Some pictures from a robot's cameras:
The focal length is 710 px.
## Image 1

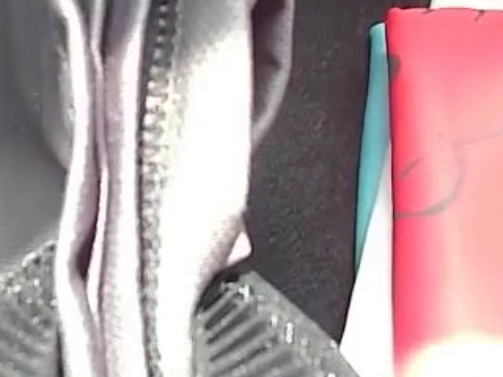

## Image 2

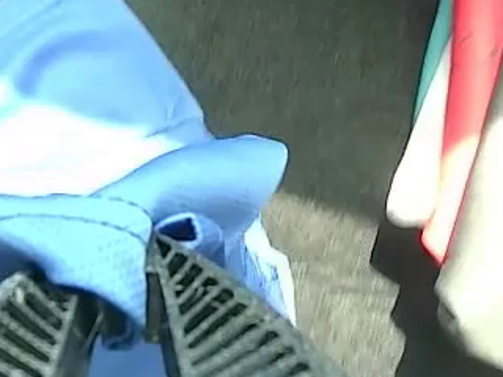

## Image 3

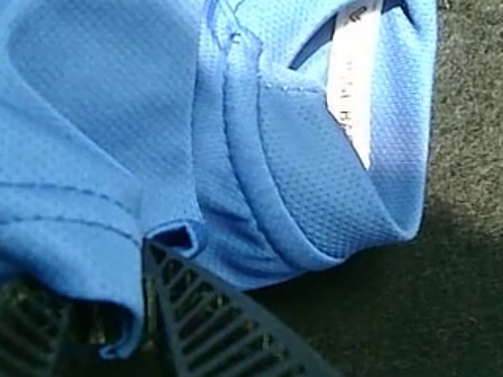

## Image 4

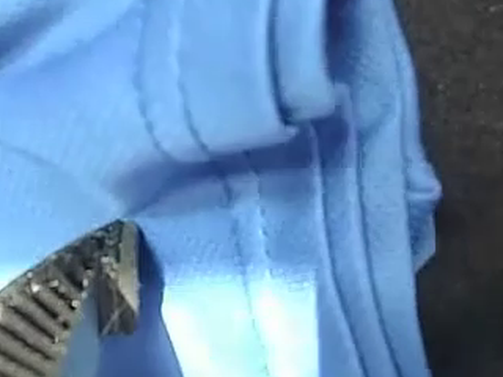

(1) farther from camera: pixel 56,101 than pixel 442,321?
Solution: no
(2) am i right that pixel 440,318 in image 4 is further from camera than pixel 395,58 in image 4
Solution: yes
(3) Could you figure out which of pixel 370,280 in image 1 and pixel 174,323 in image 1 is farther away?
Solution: pixel 370,280 in image 1
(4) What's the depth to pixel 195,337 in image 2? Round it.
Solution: 11cm
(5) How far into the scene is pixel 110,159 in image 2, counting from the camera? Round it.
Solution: 34cm
